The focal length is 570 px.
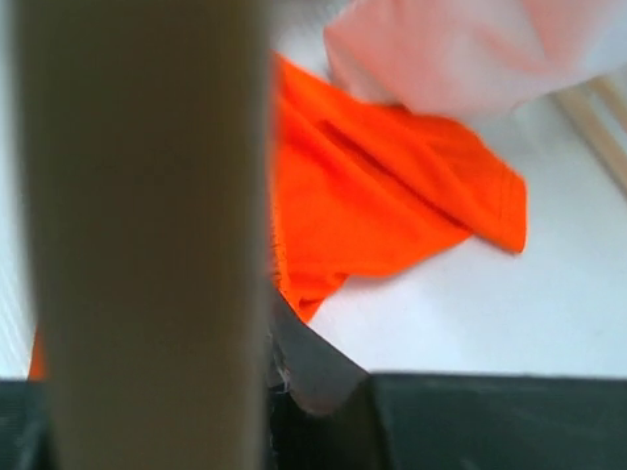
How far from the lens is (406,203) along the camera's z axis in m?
0.42

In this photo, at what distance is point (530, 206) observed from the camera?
471mm

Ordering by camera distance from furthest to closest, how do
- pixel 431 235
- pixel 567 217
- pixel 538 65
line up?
pixel 567 217 → pixel 431 235 → pixel 538 65

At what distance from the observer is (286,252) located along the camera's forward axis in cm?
37.9

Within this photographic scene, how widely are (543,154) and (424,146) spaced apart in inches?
5.31

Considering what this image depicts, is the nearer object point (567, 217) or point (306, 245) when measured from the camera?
point (306, 245)

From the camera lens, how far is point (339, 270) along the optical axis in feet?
1.26

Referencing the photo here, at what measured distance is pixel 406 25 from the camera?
1.207 ft

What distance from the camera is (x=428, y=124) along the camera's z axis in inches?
17.26

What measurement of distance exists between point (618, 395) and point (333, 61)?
43.0cm

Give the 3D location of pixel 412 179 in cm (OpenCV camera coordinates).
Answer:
(7.0, -4.0, 41.9)

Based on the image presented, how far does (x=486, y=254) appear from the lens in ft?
1.43

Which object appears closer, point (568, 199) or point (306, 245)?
point (306, 245)

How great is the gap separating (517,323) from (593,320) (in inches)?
2.42

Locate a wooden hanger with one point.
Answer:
[141,165]

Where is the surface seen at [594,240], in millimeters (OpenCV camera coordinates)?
(215, 3, 472)

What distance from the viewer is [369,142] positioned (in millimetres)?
413

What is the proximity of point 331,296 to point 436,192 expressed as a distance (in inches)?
4.44
